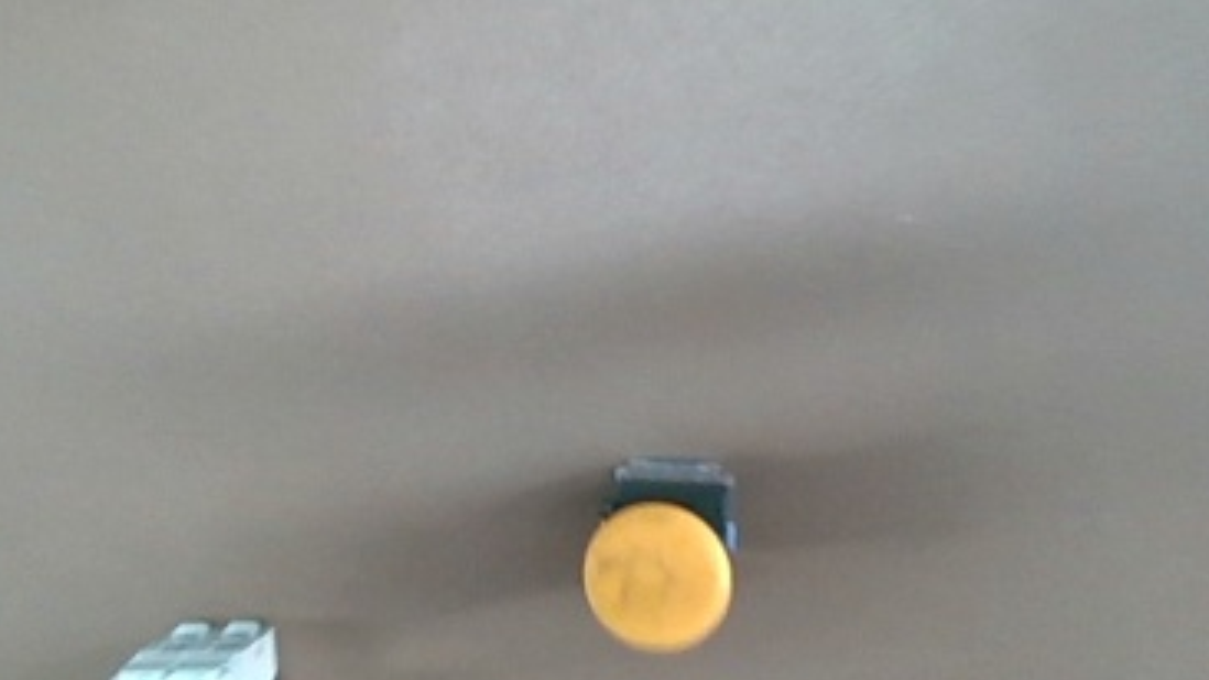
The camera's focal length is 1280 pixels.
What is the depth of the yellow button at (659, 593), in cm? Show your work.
Actual size ~ 4.0 cm
Edge pixels: (659, 503), (659, 651)
Size in pixels = 651 - 503 = 148 px
Distance from the camera = focal length * actual size / size in pixels = 1280 * 4.0 / 148 = 34.6 cm
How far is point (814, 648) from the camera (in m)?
0.416
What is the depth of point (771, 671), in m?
0.418
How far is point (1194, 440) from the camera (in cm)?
40.0
